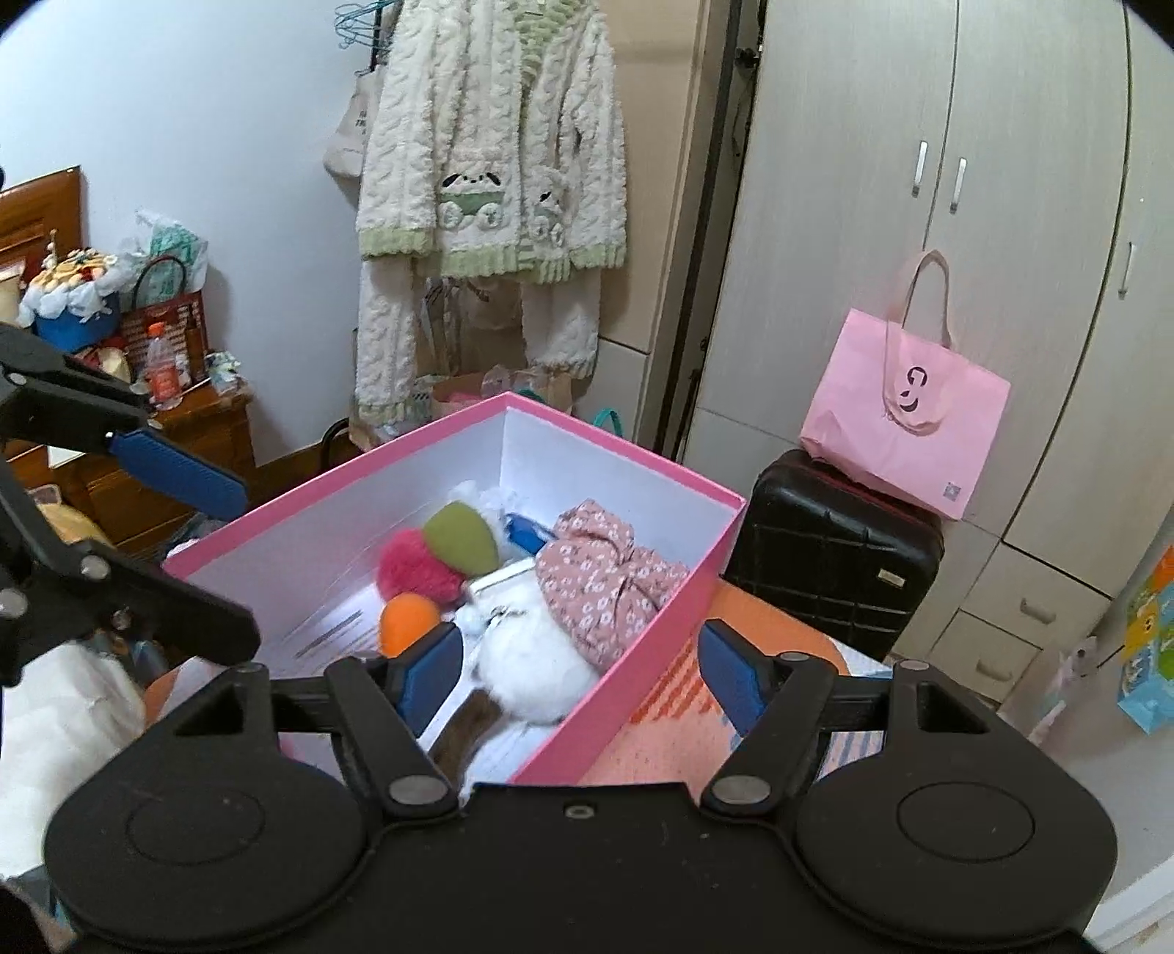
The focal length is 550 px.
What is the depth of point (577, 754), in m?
0.243
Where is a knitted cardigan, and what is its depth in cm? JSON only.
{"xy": [495, 150], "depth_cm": 79.0}
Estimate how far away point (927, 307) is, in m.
0.762
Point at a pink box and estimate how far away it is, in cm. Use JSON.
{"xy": [303, 551], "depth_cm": 30.7}
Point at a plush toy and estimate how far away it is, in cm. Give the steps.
Location: (409, 568)
Edges: (418, 594), (423, 536)
Span in pixels = sqrt((423 - 418)**2 + (594 - 536)**2) = 58 px
True span ~ 3.8 cm
Depth = focal length * true span / span in pixels = 550 * 3.8 / 58 = 36.0 cm
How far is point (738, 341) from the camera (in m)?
0.993
